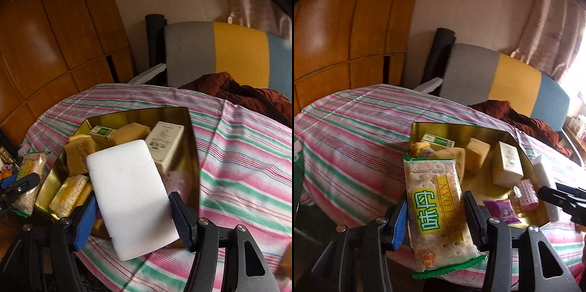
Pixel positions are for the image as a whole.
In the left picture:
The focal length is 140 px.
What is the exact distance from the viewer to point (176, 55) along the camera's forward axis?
32.83 inches

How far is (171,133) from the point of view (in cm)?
23.9

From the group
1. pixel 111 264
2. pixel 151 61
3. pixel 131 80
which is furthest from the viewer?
pixel 151 61

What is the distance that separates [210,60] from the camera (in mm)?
718

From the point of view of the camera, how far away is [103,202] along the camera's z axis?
0.320 feet

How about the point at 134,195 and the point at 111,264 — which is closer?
the point at 134,195

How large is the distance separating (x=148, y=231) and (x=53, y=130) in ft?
1.864

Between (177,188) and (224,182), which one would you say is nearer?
(177,188)

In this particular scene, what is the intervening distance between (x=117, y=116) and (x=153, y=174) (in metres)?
0.262

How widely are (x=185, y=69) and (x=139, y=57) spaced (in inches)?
25.83

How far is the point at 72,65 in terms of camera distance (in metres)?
0.777

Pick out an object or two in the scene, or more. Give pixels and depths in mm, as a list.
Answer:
- gold tray (193, 144): 221 mm

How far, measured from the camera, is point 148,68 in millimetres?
1301

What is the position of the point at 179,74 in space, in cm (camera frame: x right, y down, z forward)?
(25.6, -53.1, 90.8)

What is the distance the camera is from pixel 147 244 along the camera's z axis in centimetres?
9.3

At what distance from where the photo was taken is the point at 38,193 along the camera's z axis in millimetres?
194

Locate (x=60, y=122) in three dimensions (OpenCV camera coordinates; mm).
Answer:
(-374, -112, 519)

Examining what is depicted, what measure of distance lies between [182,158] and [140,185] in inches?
5.63
